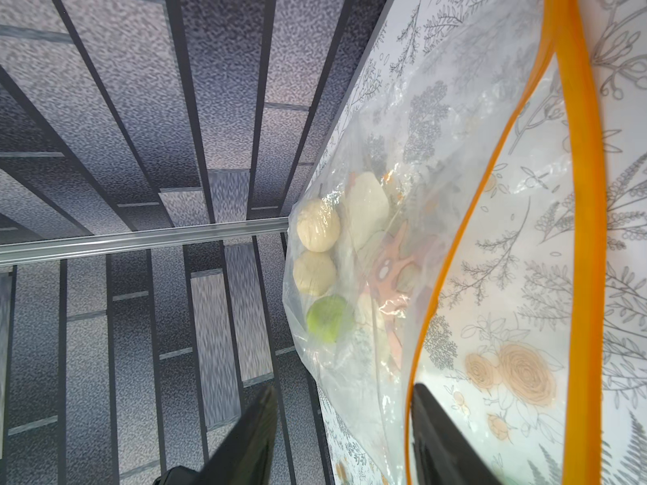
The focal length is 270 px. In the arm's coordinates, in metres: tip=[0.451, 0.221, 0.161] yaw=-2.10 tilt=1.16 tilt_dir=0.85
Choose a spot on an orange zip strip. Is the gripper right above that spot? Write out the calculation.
Orange zip strip: at (560, 27)
Going straight down, the gripper lands at: (586, 309)
Gap right in the picture: about -0.041 m
Gap up in the picture: about 0.141 m
Picture right, in the arm's axes = (cos(yaw), sin(yaw)) = (cos(-2.10), sin(-2.10)) = (-0.505, -0.863)
Picture up, in the arm's axes = (-sin(yaw), cos(yaw)) = (0.863, -0.505)
Move = gap right * picture right + gap up * picture up = -0.041 * (-0.505, -0.863) + 0.141 * (0.863, -0.505) = (0.142, -0.036) m
Goal = tip + move = (0.451, 0.221) + (0.142, -0.036) = (0.593, 0.185) m
Distance to move = sqrt(0.142^2 + (-0.036)^2) = 0.146 m
Lined up (within 0.02 m)? 0.146 >= 0.02, so no
